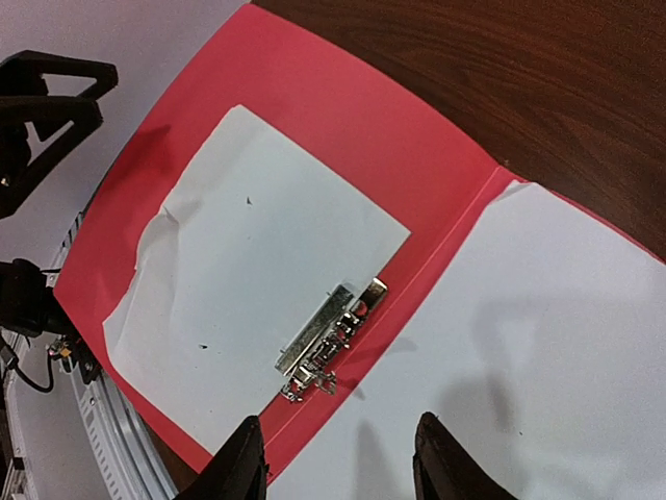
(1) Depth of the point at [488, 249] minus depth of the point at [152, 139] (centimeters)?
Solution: -5.8 centimetres
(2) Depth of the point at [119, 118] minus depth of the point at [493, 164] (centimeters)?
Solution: 25.9 centimetres
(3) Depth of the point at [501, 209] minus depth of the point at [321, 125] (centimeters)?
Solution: -3.5 centimetres
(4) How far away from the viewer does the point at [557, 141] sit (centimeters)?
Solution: 19.8 centimetres
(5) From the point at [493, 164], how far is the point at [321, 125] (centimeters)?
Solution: 11.6 centimetres
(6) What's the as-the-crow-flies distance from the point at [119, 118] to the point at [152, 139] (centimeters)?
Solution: 32.4 centimetres
